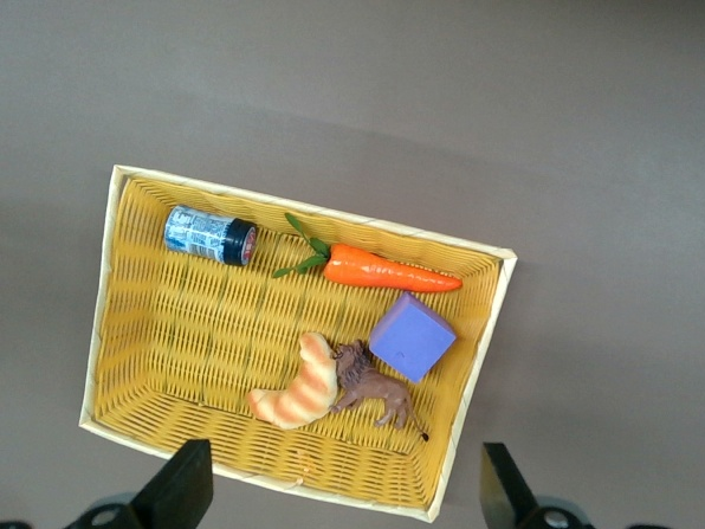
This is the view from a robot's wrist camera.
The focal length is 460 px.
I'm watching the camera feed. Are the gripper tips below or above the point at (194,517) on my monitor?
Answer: The gripper tips appear above the point at (194,517) in the photo.
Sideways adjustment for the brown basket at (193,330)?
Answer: I'd say 19.7 centimeters left.
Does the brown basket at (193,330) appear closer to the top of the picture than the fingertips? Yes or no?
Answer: Yes.
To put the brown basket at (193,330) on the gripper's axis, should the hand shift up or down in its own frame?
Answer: Go down.
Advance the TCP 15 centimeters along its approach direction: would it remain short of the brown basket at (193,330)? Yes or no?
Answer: yes
